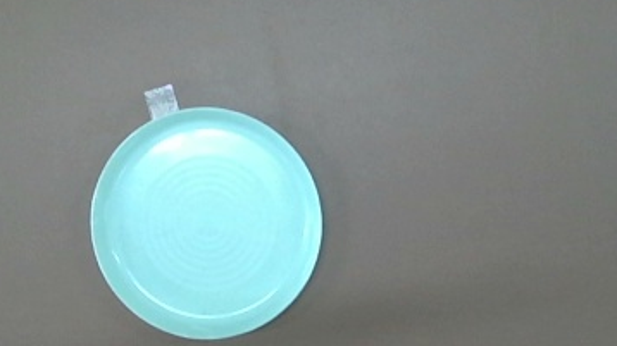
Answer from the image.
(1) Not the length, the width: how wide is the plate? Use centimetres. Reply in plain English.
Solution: The width across the plate works out to 18.5 centimetres.
